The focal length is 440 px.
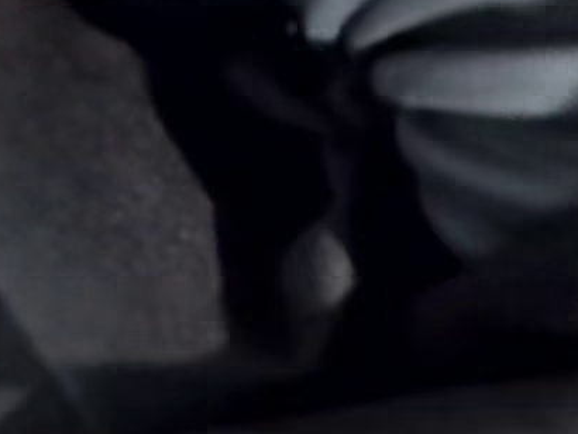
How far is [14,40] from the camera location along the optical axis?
0.078 metres

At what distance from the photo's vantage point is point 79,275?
64mm

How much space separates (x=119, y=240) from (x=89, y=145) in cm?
1.7

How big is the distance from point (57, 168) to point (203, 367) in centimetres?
3.8

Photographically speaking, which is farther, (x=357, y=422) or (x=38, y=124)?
(x=38, y=124)

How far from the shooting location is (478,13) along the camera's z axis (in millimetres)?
69

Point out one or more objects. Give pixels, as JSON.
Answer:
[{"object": "dark cloth", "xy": [100, 282]}]

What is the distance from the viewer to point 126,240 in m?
0.068

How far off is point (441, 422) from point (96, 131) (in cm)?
6.7

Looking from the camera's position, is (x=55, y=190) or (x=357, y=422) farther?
(x=55, y=190)

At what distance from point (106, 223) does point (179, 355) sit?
0.077 ft

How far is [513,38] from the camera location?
6.7cm

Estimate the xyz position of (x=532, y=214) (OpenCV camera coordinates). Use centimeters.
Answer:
(3.5, 0.0, 6.4)

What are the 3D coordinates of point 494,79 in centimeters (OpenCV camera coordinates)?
(3.1, -2.0, 6.8)

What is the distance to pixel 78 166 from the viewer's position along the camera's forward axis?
0.072 m

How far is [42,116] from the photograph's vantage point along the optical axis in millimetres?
74

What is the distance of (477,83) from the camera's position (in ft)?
0.227
